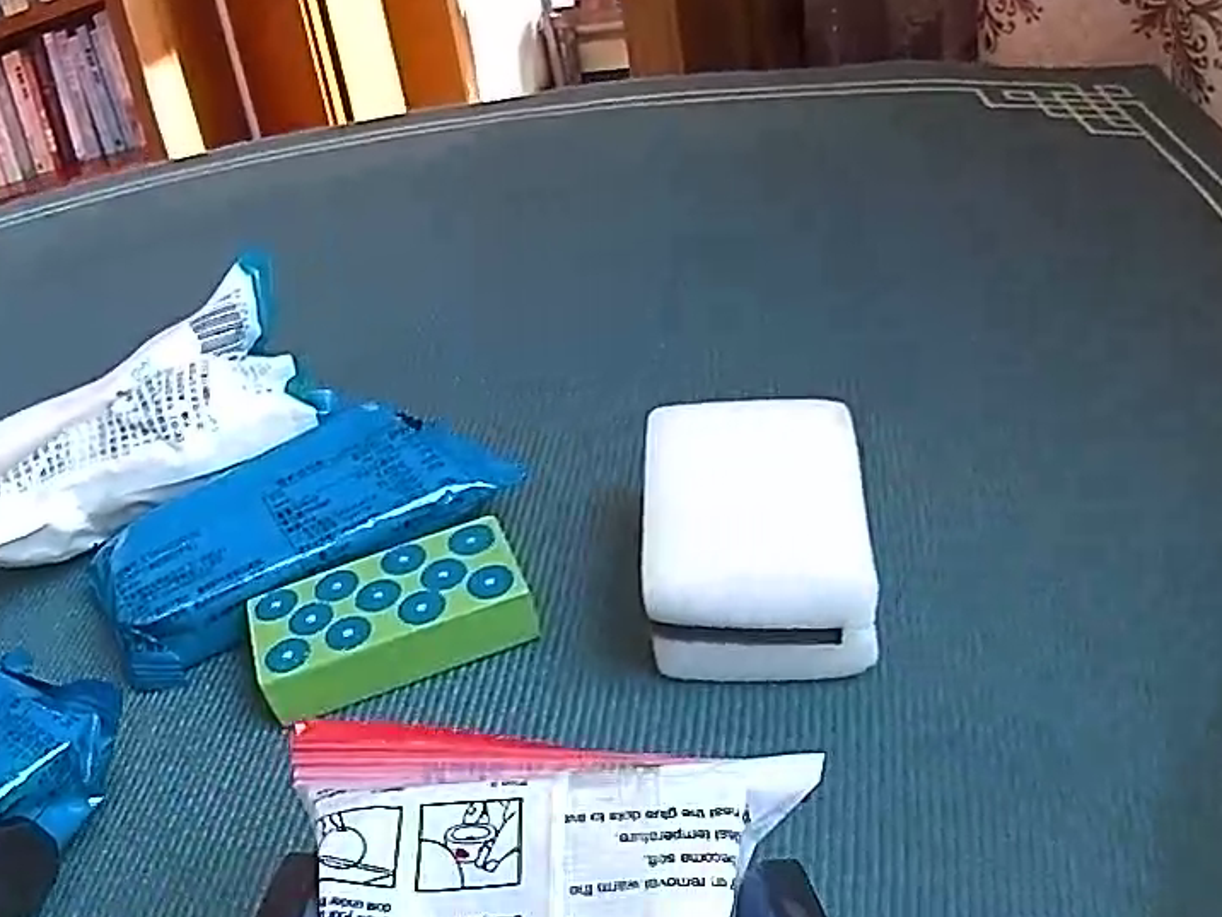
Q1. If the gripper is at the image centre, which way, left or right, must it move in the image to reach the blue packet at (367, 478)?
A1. Left.

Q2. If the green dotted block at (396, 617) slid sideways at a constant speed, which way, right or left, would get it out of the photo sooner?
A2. Left.

